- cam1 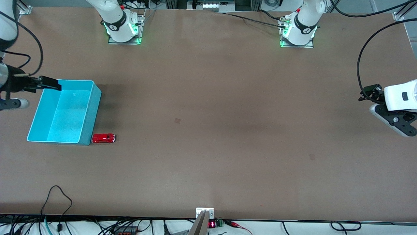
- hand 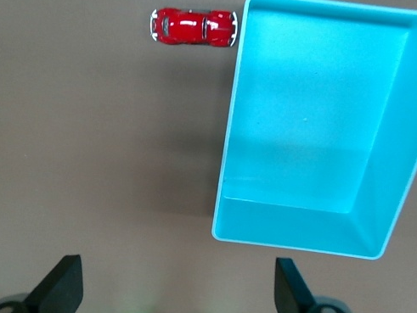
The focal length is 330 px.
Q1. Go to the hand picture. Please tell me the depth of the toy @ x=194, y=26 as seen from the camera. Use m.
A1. 0.414 metres

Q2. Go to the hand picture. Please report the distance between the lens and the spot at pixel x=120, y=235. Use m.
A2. 0.593 metres

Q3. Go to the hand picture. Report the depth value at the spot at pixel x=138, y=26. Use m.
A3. 0.450 metres

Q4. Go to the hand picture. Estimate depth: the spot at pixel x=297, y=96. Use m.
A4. 0.479 metres

